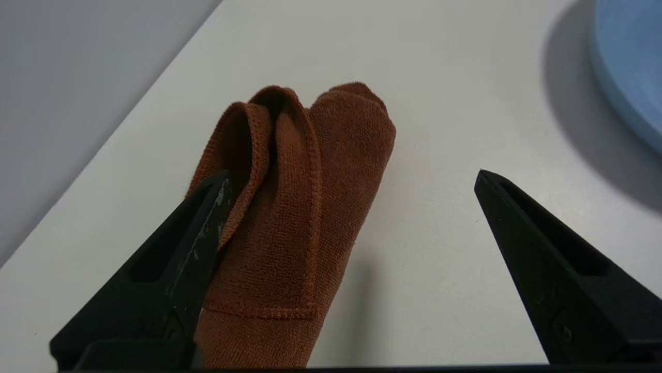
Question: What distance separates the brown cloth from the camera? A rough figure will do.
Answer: Around 0.15 m.

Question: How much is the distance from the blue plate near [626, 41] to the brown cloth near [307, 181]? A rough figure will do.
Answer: Around 0.24 m.

